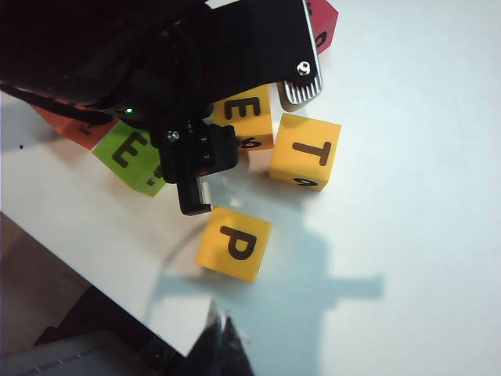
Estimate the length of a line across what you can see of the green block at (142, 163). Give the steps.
Physical size ≈ 6.5 cm
Endpoints: (108, 132), (164, 182)
Size in pixels = √((164 - 108)² + (182 - 132)²) = 75 px
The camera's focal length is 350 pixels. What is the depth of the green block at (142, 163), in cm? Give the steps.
Depth = focal length · physical size / size in pixels = 350 · 6.5 / 75 = 30.3 cm
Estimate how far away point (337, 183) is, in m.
0.341
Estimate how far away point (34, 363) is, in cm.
60.1
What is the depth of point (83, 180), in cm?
35.6
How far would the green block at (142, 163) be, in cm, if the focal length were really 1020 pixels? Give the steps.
Depth = focal length · physical size / size in pixels = 1020 · 6.5 / 75 = 88.4 cm
